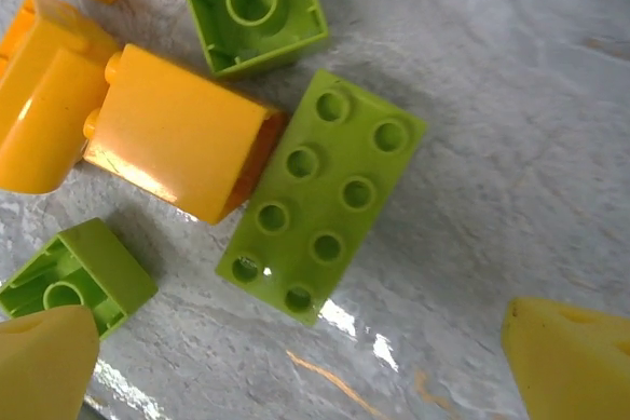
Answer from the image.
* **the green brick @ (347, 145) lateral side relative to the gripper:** right
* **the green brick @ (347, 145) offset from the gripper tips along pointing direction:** 30 mm
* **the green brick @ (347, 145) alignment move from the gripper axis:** 13 mm to the right; 30 mm up
